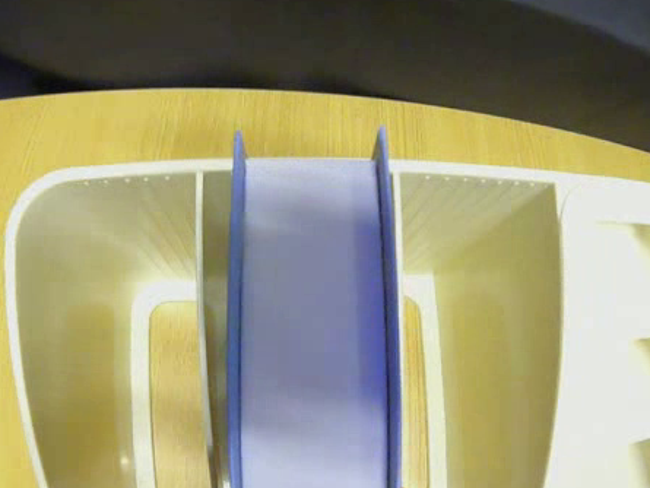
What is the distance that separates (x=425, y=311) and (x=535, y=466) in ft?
0.543

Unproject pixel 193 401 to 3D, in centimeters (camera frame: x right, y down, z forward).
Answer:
(-9.2, 12.2, 29.5)

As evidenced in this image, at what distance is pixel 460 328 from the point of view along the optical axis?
0.301m

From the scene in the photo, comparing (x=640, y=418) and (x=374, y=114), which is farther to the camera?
(x=374, y=114)

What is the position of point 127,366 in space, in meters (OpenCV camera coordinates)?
(-0.137, 0.093, 0.289)

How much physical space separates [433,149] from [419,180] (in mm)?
219

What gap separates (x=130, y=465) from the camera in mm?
263

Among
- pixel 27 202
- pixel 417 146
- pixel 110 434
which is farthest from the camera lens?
pixel 417 146

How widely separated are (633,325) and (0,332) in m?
0.418

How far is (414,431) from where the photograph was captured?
1.024ft

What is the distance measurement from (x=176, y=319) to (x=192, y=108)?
0.200 metres

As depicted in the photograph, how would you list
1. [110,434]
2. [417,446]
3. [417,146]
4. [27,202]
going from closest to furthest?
[27,202], [110,434], [417,446], [417,146]

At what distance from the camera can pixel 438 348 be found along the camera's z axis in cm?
32.9

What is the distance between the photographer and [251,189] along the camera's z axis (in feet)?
0.403

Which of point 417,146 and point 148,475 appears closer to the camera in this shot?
point 148,475

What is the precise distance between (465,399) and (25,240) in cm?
27.8

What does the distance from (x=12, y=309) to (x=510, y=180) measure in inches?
8.47

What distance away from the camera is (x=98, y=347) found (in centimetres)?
24.5

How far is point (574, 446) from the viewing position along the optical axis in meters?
0.176

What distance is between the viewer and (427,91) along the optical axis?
393mm

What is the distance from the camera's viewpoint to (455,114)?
40.3cm

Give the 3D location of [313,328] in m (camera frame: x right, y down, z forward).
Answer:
(-0.003, 0.023, 0.111)

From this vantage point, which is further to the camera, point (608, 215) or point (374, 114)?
point (374, 114)
